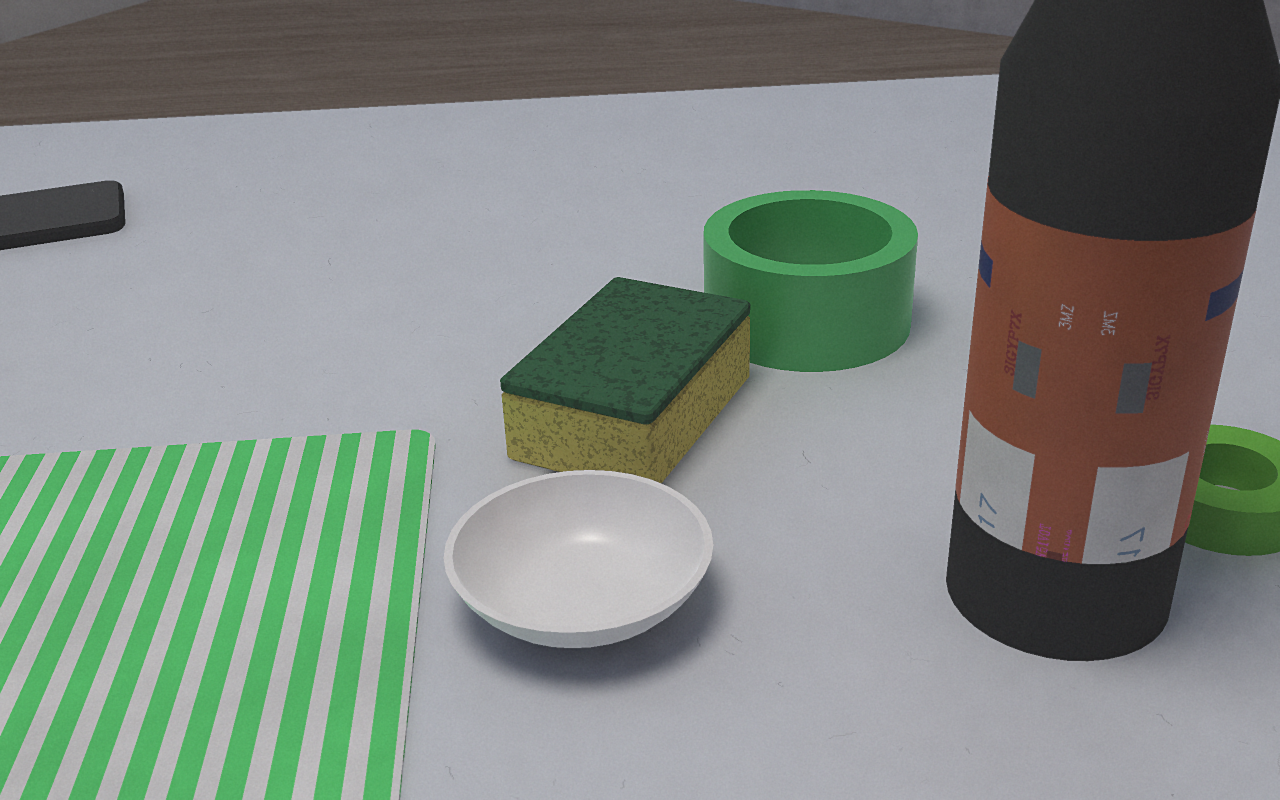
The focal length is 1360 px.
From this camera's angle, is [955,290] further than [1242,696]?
Yes

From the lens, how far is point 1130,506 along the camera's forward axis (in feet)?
1.365

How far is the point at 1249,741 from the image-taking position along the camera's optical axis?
0.414m

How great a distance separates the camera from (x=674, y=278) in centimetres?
70.7

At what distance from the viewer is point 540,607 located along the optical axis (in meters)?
0.473

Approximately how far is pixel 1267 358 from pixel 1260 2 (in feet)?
0.966

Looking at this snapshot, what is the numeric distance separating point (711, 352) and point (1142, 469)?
0.199 metres

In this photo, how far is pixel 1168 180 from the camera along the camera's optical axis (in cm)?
36.2

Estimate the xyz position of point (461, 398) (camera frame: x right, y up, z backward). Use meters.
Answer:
(-0.080, 0.001, -0.607)

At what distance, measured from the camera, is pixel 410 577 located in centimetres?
49.4

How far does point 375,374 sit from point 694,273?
0.180 meters

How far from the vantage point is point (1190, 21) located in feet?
1.147

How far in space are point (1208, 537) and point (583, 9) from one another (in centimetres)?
372.2

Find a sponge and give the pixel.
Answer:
(627,380)

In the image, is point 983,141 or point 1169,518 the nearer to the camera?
point 1169,518

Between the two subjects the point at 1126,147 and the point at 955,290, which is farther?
the point at 955,290

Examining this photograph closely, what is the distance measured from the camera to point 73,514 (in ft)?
1.755

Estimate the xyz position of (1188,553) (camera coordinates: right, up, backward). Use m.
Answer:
(0.199, -0.056, -0.495)
